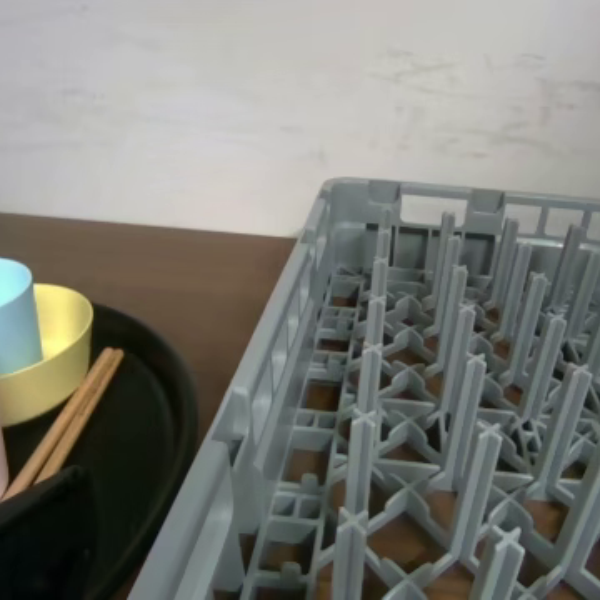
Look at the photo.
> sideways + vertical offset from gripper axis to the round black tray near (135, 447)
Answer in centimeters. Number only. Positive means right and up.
(-13.6, -14.9)
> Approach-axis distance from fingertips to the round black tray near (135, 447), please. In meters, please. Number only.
0.189
